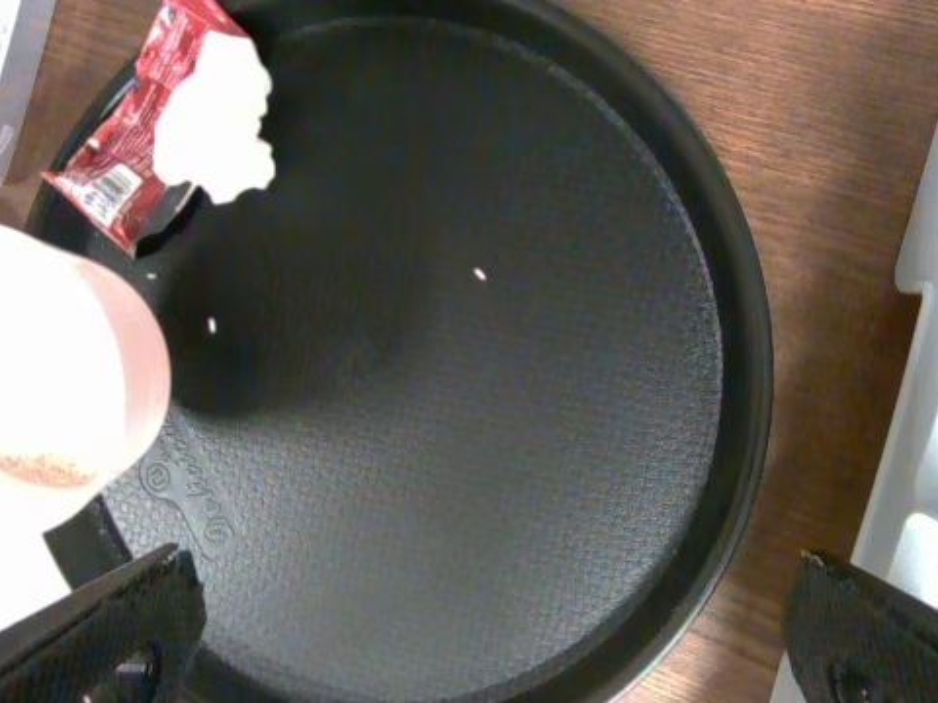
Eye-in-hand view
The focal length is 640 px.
[request] To set a cup down right next to the white tissue scrap near <213, 155>, which side of the image should it go on, right or left? Return JSON.
[reply] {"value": "left"}
[request] Which half of the photo would you search to find the white tissue scrap near <213, 155>, right or left? Return JSON.
[reply] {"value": "left"}
[request] If grasping right here misses the red wrapper near <110, 184>, was the gripper too far to the left or right in the camera view? Return JSON.
[reply] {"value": "right"}
